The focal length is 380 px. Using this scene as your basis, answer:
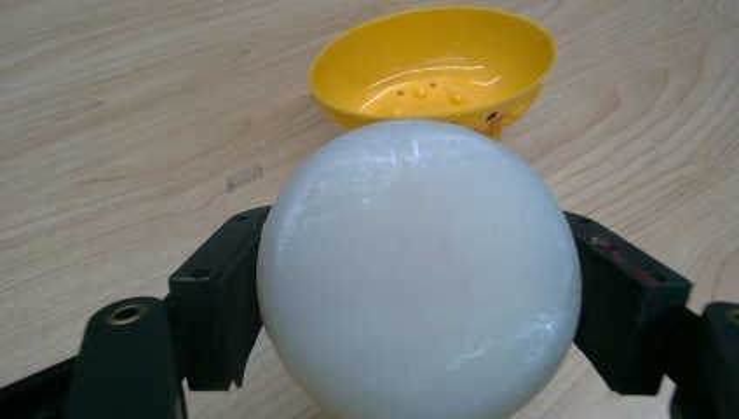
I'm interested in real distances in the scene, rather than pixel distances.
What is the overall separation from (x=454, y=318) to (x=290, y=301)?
0.096ft

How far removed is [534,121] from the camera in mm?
239

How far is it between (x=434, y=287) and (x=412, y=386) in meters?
0.017

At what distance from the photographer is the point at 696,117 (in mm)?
246

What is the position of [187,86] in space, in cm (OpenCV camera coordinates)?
(-11.8, -8.0, 24.4)

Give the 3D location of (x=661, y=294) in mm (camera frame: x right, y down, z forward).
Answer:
(50, 14, 65)

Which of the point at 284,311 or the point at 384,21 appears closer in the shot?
the point at 284,311

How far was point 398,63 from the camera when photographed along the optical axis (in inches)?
8.33

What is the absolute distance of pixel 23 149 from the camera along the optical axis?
215mm

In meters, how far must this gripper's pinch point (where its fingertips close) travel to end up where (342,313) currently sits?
0.051

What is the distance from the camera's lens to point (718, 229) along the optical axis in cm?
20.5

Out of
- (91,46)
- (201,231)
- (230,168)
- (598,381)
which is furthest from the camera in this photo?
(91,46)

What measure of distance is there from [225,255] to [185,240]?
135 mm

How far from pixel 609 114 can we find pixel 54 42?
14.87 inches

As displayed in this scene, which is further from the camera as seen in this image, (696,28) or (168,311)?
(696,28)

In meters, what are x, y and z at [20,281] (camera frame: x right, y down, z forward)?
(-0.164, 0.034, 0.176)

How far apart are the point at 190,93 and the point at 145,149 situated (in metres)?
0.049

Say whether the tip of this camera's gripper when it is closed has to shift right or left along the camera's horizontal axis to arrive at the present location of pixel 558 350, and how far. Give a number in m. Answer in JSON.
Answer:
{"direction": "right", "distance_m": 0.024}

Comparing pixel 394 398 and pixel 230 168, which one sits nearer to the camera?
pixel 394 398

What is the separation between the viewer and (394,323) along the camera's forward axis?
0.214 feet

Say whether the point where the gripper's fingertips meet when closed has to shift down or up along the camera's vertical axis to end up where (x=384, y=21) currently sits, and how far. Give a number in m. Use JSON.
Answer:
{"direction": "up", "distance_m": 0.106}

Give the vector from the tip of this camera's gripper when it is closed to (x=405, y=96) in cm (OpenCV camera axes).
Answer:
(1.0, -6.9, 9.3)

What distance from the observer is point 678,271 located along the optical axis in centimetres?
19.2

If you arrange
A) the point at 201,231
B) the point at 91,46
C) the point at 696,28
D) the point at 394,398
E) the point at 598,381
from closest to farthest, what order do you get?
1. the point at 394,398
2. the point at 598,381
3. the point at 201,231
4. the point at 91,46
5. the point at 696,28

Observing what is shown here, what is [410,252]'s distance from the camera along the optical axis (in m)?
0.068

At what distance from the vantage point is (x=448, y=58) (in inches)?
8.51

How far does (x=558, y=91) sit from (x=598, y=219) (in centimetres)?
9.8
